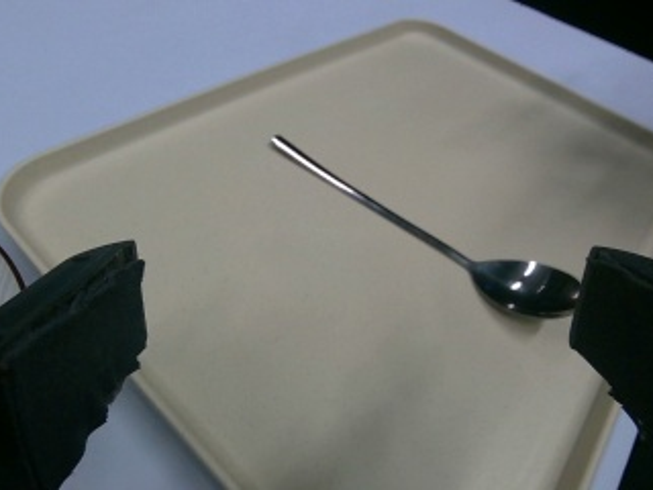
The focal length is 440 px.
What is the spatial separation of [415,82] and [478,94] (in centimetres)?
5.2

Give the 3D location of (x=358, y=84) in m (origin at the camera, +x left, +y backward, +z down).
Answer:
(-0.023, -0.328, -0.119)

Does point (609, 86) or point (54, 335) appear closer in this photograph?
point (54, 335)

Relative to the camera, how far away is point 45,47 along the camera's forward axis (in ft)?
0.951

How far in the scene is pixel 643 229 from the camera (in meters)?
0.276

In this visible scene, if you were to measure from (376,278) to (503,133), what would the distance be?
0.588ft

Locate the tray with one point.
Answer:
(190, 205)

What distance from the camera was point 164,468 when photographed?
14.3cm

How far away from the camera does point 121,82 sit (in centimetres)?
27.9

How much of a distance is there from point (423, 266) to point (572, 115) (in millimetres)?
232

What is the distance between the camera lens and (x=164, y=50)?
0.315 metres

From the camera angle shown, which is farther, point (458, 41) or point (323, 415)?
point (458, 41)

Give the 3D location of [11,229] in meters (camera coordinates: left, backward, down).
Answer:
(0.132, -0.180, -0.006)

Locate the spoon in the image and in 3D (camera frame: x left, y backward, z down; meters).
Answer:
(394, 219), at (-0.037, -0.239, -0.014)

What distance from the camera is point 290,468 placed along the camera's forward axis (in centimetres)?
14.9

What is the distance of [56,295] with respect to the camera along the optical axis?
67mm

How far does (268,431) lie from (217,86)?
0.208 m

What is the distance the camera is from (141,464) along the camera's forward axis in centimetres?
14.3

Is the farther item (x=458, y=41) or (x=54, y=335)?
(x=458, y=41)
